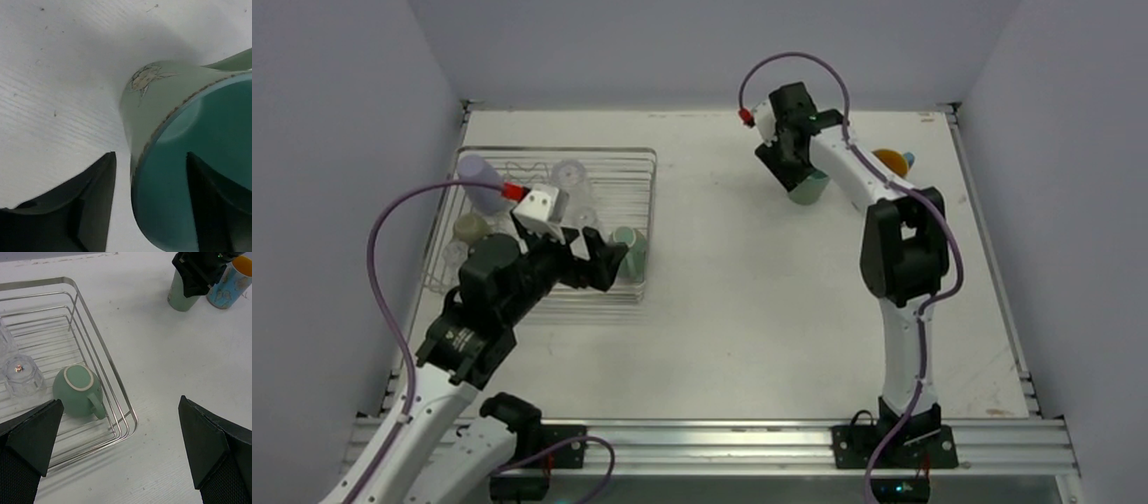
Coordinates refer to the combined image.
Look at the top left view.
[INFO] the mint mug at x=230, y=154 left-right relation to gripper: right
